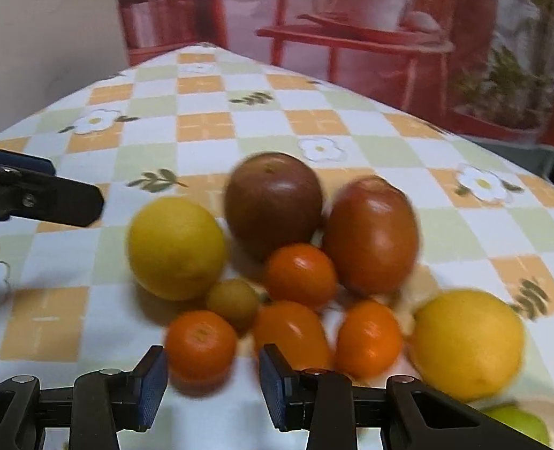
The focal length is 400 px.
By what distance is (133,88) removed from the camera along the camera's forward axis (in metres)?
0.457

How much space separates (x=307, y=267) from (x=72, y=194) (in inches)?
4.70

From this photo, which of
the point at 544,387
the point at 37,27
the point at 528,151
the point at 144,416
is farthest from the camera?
the point at 528,151

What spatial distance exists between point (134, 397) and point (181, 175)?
9.83 inches

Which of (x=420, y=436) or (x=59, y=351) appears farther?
(x=59, y=351)

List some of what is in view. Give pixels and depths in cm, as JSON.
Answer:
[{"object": "small yellow-green fruit", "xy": [233, 304], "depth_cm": 20.4}]

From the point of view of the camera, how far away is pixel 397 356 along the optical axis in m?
0.183

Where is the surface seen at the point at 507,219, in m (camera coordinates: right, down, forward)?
(0.200, -0.009, 0.303)

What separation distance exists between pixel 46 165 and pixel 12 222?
128 millimetres

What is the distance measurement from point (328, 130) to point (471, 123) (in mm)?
785

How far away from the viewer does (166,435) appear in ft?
0.549

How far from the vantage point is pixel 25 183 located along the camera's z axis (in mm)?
132

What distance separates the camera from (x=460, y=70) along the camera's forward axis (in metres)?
0.871

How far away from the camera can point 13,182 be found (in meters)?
0.124

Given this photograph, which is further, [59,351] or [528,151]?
[528,151]

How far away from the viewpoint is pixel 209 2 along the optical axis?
71.1 centimetres

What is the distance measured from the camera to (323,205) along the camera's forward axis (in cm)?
23.3

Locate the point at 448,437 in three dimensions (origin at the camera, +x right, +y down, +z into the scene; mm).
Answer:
(35, 39, 63)
